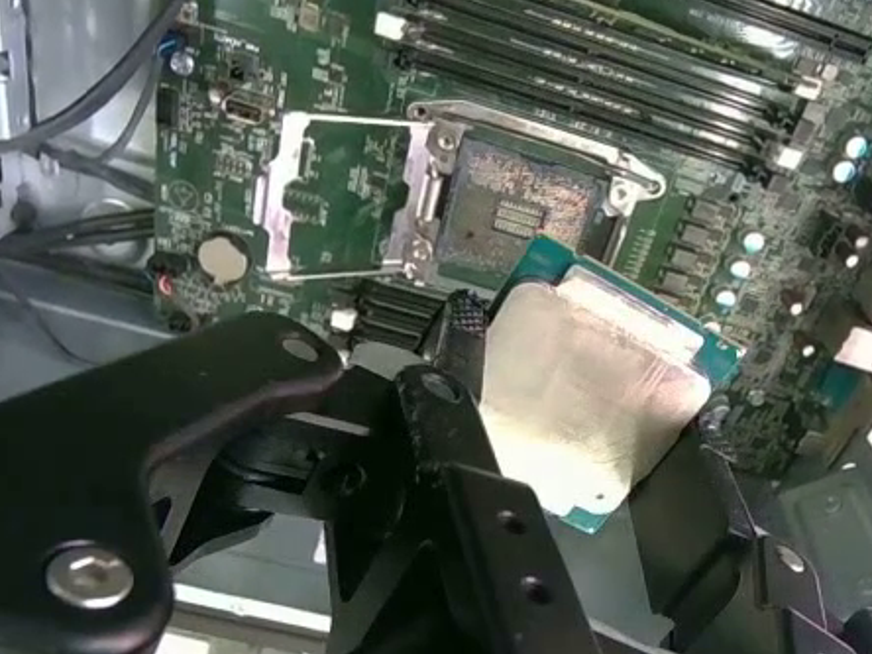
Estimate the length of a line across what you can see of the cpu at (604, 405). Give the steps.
Physical size ≈ 4.3 cm
Endpoints: (488, 327), (669, 448)
Apparent size = √((669 - 488)² + (448 - 327)²) = 218 px
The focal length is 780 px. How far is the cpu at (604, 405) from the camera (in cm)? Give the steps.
Distance from the camera = focal length · physical size / apparent size = 780 · 4.3 / 218 = 15.4 cm
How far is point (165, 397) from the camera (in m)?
0.082
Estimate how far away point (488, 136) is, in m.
0.293
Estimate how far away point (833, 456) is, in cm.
34.2
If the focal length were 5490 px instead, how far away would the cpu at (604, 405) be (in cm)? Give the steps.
Distance from the camera = focal length · physical size / apparent size = 5490 · 4.3 / 218 = 108.3 cm
